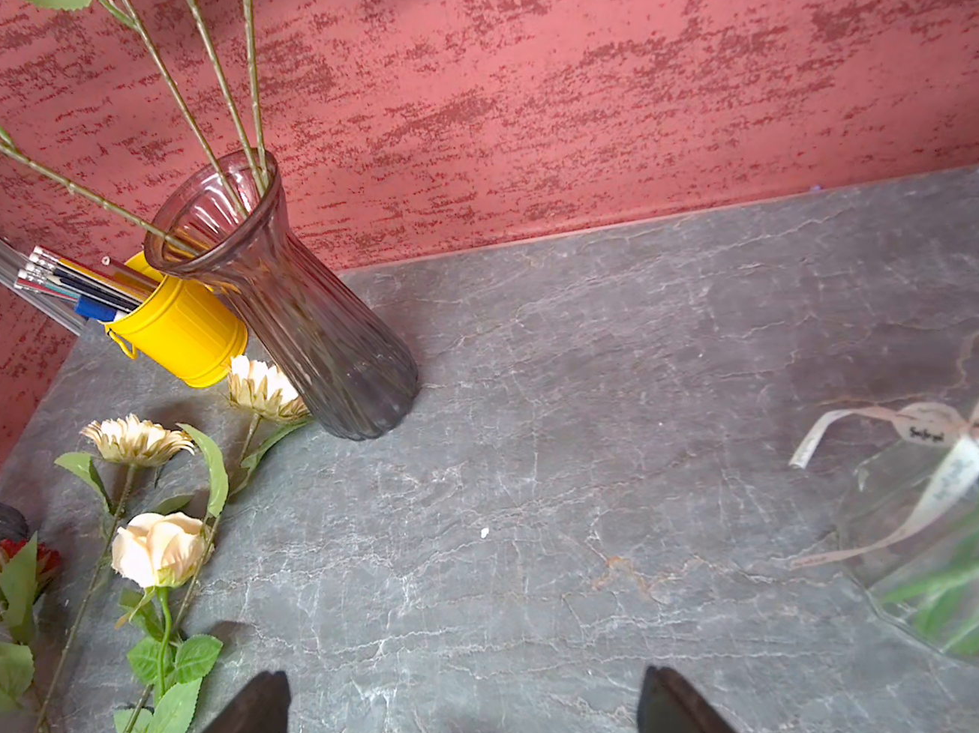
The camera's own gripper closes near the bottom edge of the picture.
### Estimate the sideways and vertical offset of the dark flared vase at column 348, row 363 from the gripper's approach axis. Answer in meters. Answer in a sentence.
Aligning the claw with the dark flared vase at column 348, row 363 in the gripper's frame takes 0.086m left and 0.052m down.

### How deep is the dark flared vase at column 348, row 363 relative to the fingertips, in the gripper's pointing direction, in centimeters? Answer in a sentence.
The remaining forward travel before the fingers are even with the dark flared vase at column 348, row 363 is 30.0cm.

